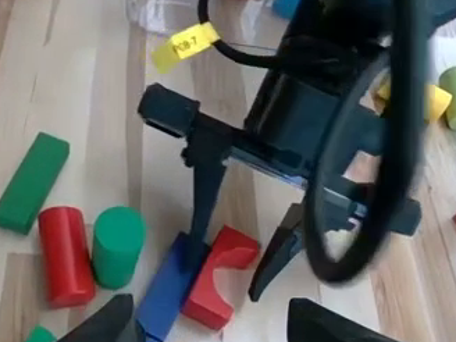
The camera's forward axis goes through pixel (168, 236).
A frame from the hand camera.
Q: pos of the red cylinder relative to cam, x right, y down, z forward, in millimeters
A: (-68, 13, 276)
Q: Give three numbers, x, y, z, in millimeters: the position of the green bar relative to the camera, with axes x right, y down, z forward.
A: (-99, -36, 308)
